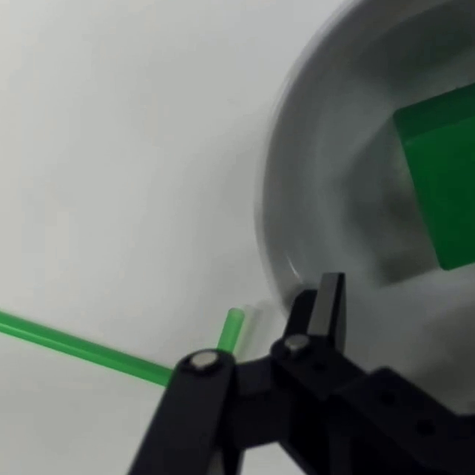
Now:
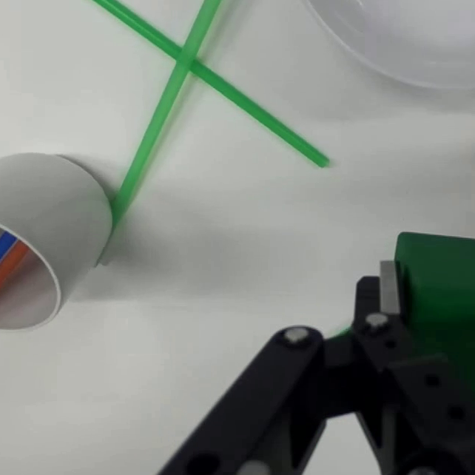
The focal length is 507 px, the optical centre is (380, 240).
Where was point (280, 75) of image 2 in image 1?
hidden
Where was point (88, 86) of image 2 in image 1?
[104, 441]
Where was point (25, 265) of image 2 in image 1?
out of view
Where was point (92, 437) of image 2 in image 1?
out of view
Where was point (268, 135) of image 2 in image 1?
hidden
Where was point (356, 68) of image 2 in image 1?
hidden
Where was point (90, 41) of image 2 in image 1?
[99, 398]
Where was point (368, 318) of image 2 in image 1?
on the gripper
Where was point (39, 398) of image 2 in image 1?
out of view
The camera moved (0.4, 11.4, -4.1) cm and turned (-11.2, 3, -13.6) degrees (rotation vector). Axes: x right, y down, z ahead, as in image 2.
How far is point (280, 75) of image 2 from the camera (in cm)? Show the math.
Same point in image 1: hidden, so can't triangulate
Estimated depth ≈ 31.6 cm
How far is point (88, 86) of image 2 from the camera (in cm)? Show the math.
Same point in image 1: (104, 441)
Lens distortion: small
Corrected for the turn = (104, 441) rotated by (11.2, -3, 13.6) degrees = (54, 268)
Disparity in y = 268 - 86 = 182 px
Pixels from centre = 268 - 240 = 28 px
Depth = (focal length * move down - pixels from centre * move ahead) / disparity = (507 * 11.4 - 28 * (-4.1)) / 182 = (5779.8 - (-114.8)) / 182 = 5894.6 / 182 = 32.4 cm
